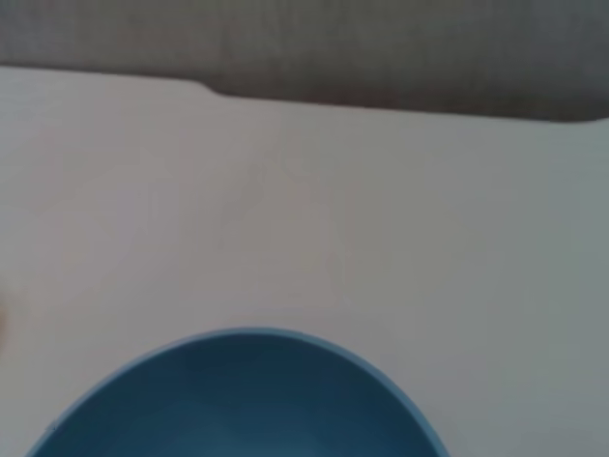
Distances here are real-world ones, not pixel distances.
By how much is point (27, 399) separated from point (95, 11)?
16.87 inches

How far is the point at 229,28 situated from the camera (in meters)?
0.559

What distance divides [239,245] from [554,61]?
0.957ft

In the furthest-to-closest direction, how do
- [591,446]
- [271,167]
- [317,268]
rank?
[271,167], [317,268], [591,446]

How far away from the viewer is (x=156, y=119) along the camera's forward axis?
554mm

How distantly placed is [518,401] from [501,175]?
0.616 ft

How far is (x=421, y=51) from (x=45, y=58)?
1.427 ft

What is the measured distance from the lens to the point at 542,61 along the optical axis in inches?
18.59

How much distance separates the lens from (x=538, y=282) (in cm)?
34.1

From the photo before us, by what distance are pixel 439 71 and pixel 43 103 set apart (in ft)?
1.301

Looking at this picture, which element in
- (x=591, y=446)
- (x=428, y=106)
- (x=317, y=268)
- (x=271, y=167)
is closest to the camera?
(x=591, y=446)

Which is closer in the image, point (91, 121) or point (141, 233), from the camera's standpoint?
point (141, 233)

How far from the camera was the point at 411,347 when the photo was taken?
317 mm

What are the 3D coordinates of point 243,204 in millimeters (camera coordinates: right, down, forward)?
(-46, -18, 435)

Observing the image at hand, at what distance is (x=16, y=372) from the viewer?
338 mm

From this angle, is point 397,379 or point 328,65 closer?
point 397,379

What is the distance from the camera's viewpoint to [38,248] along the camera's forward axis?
16.67 inches

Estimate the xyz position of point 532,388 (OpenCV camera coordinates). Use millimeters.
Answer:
(112, 79, 290)

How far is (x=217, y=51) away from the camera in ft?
1.911

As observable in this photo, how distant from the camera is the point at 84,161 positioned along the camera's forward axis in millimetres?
510

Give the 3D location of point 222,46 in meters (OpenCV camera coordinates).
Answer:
(-0.080, -0.178, 0.577)

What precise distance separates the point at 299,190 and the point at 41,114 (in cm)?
31.2

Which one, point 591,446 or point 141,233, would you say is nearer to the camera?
point 591,446
